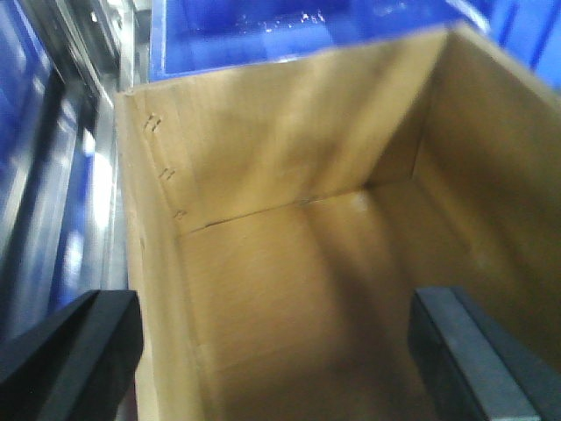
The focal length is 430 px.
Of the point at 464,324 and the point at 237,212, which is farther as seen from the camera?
the point at 237,212

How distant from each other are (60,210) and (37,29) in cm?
33.7

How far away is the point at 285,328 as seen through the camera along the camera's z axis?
0.401m

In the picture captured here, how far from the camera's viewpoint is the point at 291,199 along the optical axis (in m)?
0.495

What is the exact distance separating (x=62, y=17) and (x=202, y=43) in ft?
0.747

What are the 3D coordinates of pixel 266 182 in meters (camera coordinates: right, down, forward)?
(-0.004, -0.009, 0.459)

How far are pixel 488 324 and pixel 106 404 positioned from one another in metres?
0.082

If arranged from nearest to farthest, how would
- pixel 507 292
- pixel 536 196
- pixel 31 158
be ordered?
pixel 536 196, pixel 507 292, pixel 31 158

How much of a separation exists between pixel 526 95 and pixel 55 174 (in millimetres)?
534

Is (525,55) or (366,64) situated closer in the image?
(366,64)

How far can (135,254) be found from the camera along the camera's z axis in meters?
0.243

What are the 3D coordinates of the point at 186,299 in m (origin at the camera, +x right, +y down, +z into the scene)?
(-0.081, 0.105, 0.417)

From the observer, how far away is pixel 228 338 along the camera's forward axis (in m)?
0.398

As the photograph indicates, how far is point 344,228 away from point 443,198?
117mm

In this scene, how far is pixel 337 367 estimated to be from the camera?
37.4 centimetres

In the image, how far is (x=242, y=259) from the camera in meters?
0.453

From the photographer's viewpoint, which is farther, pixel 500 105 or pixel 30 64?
pixel 30 64

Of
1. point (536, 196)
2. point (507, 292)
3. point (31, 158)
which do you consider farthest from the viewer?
point (31, 158)

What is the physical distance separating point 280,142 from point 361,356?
0.208m

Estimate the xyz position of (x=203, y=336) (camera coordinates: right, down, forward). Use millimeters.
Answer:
(-62, 136, 405)

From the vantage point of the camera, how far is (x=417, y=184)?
52.0 centimetres

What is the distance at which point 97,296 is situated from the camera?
0.108 m

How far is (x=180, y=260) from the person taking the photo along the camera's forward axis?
0.444 m
